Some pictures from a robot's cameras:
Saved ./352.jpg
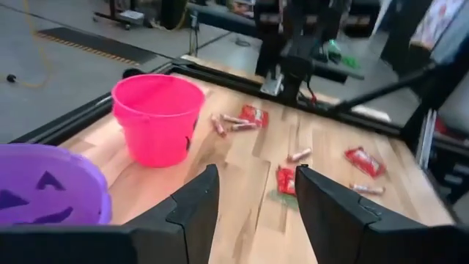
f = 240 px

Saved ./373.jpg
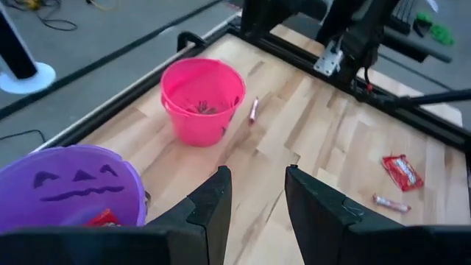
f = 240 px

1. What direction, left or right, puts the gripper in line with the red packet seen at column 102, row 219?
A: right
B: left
B: left
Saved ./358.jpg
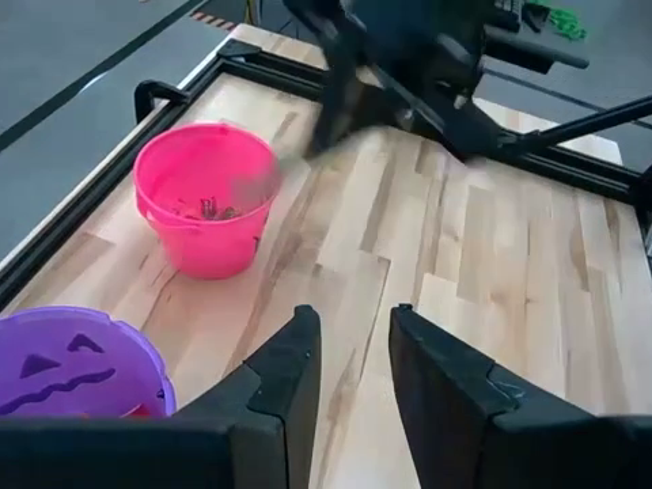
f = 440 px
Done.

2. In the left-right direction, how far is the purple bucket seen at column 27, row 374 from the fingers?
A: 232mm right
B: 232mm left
B: 232mm left
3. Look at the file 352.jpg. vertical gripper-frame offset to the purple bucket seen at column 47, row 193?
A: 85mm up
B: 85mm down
B: 85mm down
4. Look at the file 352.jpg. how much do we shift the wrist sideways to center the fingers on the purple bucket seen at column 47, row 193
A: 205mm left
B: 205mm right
A: 205mm left
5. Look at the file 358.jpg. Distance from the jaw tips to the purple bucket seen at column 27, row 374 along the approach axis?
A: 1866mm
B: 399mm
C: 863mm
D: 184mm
D: 184mm
